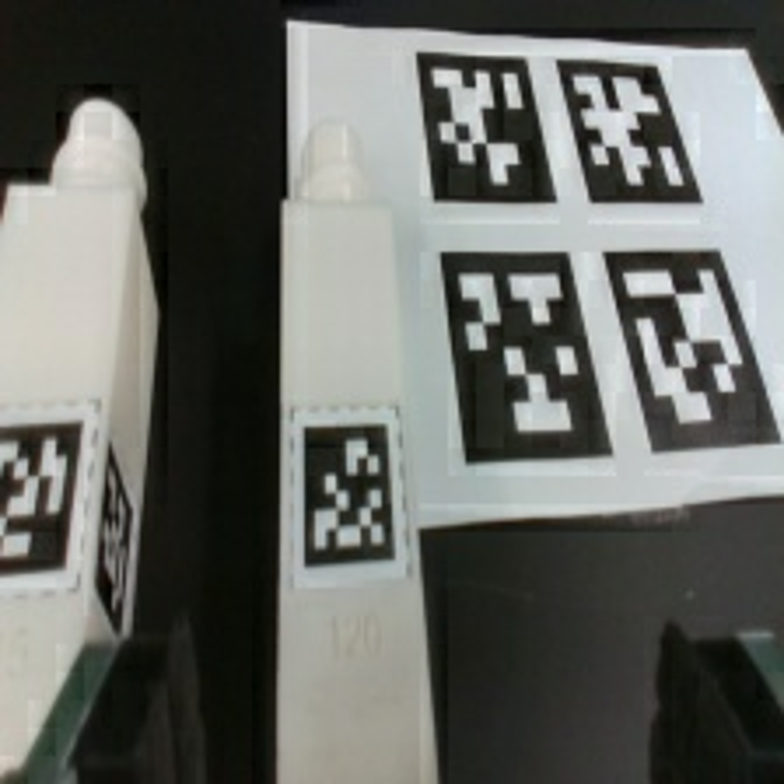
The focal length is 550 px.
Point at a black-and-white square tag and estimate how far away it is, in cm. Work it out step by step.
Position in the image: (484, 134)
Edges: (429, 134), (536, 122)
Size in pixels = √((536 - 429)² + (134 - 122)²) = 108 px
True size ≈ 4.6 cm
Depth = focal length · true size / size in pixels = 550 · 4.6 / 108 = 23.4 cm
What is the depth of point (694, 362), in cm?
19.3
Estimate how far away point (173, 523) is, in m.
0.151
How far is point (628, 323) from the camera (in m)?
0.196
